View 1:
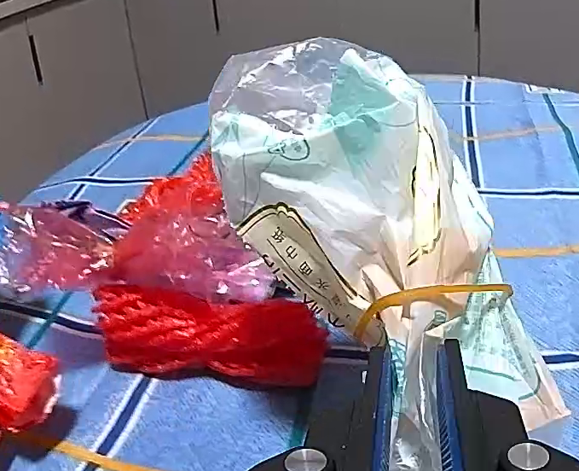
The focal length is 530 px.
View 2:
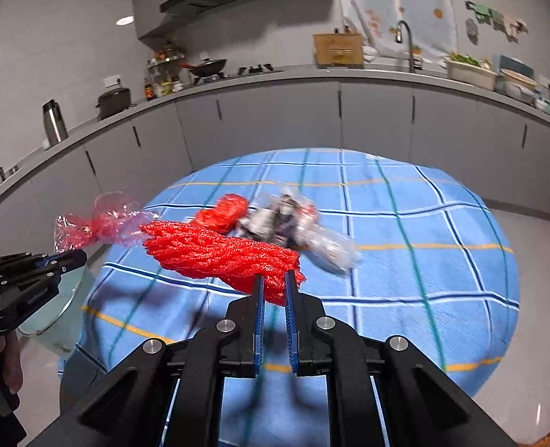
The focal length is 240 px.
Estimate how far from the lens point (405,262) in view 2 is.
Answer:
248 mm.
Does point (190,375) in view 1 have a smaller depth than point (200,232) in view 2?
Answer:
No.
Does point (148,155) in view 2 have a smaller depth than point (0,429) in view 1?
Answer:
No.
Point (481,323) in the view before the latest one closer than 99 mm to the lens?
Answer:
No.
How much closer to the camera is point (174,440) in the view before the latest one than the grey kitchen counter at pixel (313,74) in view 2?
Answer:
960 mm.
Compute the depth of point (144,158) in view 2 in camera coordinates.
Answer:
1474 mm.
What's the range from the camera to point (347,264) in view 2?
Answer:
249 mm.
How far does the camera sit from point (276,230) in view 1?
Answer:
149 mm.
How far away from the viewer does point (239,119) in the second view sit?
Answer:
1526 mm.
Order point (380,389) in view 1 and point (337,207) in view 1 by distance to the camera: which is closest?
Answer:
Point (380,389) in view 1.
